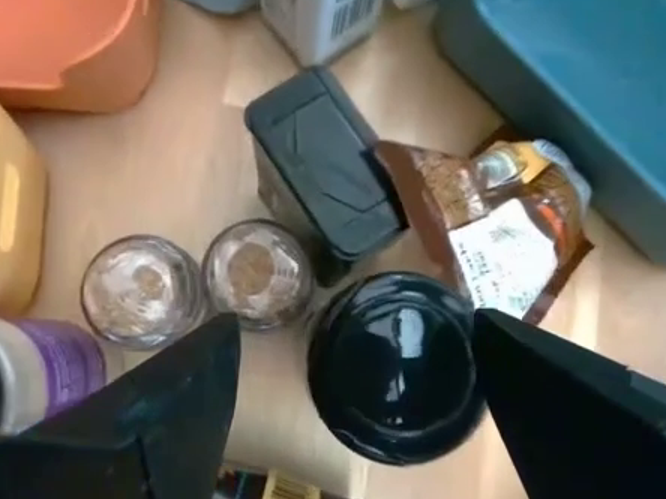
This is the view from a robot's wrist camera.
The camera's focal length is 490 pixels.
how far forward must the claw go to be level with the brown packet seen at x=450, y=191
0.056 metres.

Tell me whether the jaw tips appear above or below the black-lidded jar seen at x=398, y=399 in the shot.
Above.

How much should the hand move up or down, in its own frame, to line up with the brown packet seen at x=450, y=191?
0.021 metres up.

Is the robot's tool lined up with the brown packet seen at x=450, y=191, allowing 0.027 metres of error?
No.

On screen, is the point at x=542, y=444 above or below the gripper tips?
Below.

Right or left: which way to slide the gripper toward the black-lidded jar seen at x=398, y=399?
Right.

